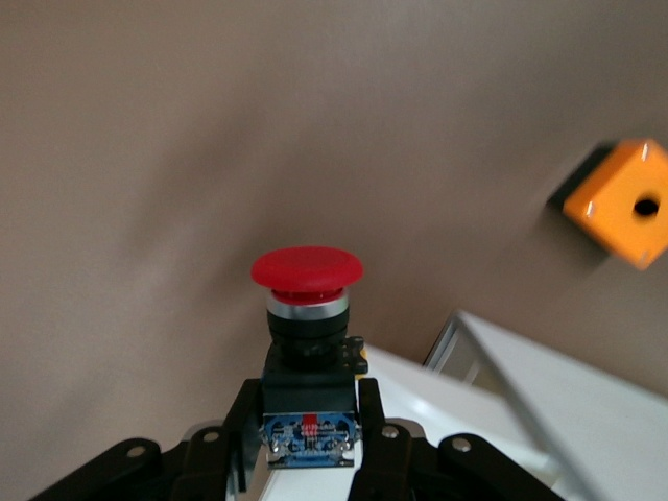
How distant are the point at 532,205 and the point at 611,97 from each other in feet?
0.374

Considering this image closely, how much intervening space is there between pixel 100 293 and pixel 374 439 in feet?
1.316

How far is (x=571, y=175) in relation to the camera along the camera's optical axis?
14.69 inches

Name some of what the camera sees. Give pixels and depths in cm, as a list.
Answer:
- orange cube (622,205): 32.3 cm

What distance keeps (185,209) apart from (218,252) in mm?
53

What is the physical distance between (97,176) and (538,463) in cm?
42.5

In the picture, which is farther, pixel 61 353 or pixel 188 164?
pixel 61 353

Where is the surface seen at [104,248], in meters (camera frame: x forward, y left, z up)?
(0.407, 0.235, 0.003)

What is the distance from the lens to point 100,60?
360 mm

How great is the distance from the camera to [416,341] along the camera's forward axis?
0.428 meters

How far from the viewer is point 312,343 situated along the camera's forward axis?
0.135m

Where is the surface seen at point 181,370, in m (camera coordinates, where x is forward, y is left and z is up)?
(0.442, 0.171, -0.130)

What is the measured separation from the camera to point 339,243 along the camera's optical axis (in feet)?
1.318

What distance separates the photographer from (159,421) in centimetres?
46.1

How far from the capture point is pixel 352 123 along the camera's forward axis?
0.371m

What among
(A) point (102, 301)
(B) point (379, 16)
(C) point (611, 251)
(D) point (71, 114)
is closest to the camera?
(B) point (379, 16)

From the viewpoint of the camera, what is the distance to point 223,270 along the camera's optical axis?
41.1cm

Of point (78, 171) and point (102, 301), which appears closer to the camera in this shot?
point (78, 171)
